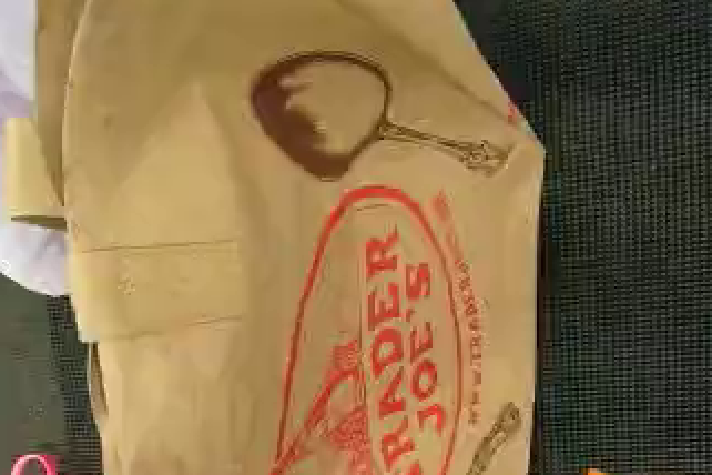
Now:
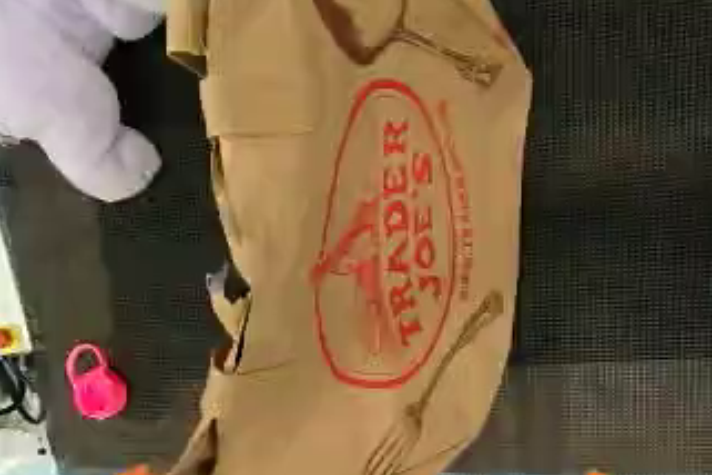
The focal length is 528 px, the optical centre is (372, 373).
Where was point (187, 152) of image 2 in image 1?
hidden
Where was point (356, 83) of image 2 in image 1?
[324, 202]
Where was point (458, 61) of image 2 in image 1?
[458, 150]
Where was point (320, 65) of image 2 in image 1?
[268, 196]
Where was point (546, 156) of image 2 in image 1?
[565, 238]
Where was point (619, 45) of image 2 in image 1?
[648, 110]
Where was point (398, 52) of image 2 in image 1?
[381, 152]
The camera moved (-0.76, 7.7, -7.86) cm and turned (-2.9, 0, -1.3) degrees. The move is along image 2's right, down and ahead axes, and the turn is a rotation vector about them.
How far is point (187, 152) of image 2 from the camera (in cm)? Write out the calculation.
In image 1: hidden, so can't triangulate
Depth: about 54.5 cm
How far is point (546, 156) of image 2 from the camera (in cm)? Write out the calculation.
In image 1: (565, 238)
Lens distortion: small
Corrected for the turn = (565, 238) rotated by (2.9, 0, 1.3) degrees = (571, 214)
Shift in y = 214 - 156 = 58 px
Pixels from centre = 214 - 373 = -159 px
Depth = (focal length * move down - pixels from centre * move ahead) / shift = (528 * 7.7 - (-159) * (-7.86)) / 58 = (4065.6 - 1249.74) / 58 = 2815.86 / 58 = 48.5 cm
